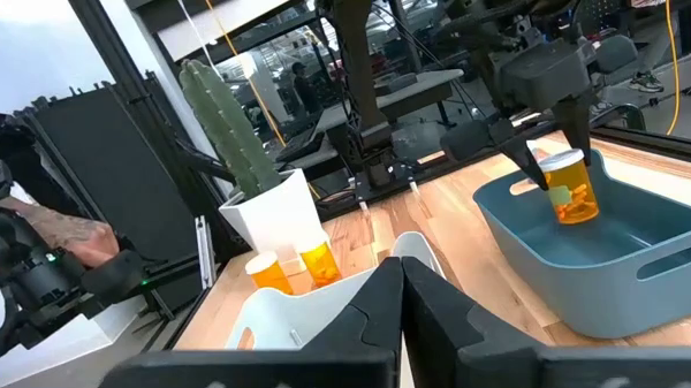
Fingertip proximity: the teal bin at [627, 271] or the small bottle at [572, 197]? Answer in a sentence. My pick is the teal bin.
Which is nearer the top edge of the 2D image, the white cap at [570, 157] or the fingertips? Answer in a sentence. The white cap at [570, 157] is nearer the top of the 2D image than the fingertips.
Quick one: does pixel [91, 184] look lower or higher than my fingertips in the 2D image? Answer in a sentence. Pixel [91, 184] is higher in the 2D image.
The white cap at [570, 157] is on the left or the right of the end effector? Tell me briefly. Right.
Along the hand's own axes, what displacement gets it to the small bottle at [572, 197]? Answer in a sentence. It's 7.6 inches to the right, 2.6 inches down and 10.1 inches forward in the gripper's frame.
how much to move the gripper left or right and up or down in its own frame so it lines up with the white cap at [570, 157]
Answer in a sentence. In the gripper's frame, pointing the fingers straight at the white cap at [570, 157] calls for a shift of 7.3 inches to the right and 1.1 inches down.
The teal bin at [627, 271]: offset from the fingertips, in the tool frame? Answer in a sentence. Using the gripper's own axes, the move from the fingertips to the teal bin at [627, 271] is 6.3 inches to the right, 2.8 inches down and 4.7 inches forward.
